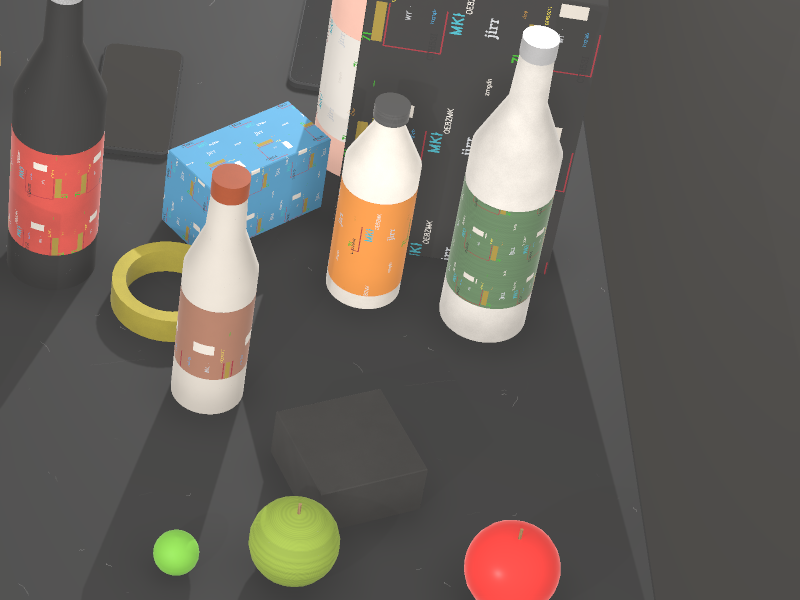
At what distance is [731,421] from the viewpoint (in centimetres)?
263.5

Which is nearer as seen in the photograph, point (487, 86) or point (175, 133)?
point (487, 86)

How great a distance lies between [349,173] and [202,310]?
195 mm

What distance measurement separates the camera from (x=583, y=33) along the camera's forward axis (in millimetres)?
2057

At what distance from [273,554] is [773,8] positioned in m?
0.971

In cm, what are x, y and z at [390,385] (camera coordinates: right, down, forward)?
(-0.8, 7.2, 210.9)

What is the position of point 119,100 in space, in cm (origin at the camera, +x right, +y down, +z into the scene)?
(-25.9, -18.4, 232.3)

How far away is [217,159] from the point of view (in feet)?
7.110

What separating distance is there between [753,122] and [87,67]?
2.873 ft

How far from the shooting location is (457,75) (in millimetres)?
2095

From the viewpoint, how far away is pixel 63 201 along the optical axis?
2.072m

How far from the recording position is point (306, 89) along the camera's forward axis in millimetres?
2382

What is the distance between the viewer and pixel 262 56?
2.413m

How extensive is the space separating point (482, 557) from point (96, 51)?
73.2 centimetres

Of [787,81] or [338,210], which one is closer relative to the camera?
[338,210]

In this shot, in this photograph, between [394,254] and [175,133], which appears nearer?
[394,254]

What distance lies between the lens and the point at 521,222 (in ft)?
6.795
